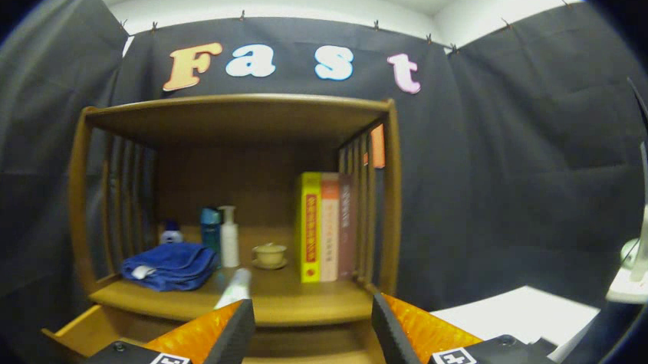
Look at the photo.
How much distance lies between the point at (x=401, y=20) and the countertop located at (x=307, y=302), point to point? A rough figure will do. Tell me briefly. Roughly 1719 mm.
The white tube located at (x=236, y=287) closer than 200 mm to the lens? nope
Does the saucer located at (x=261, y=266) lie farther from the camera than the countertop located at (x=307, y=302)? yep
